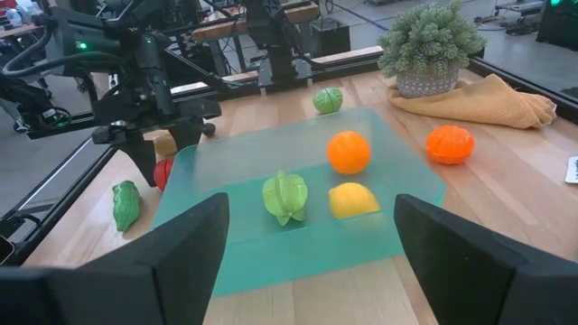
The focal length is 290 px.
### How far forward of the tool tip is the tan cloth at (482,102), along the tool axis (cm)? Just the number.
32.1

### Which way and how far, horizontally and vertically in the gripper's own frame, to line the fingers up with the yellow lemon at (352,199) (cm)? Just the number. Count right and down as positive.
(5.3, 8.2)

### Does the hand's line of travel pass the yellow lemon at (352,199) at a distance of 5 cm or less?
no

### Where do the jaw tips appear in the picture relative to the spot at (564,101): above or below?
below

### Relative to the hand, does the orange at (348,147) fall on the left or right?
right

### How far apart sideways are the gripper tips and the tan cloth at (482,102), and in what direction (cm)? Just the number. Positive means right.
26.6

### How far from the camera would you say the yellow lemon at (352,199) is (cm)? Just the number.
29.1

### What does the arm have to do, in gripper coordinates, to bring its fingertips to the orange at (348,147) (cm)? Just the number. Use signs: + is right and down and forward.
(6.0, 5.3, 23.7)

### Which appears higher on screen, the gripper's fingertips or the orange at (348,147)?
the orange at (348,147)

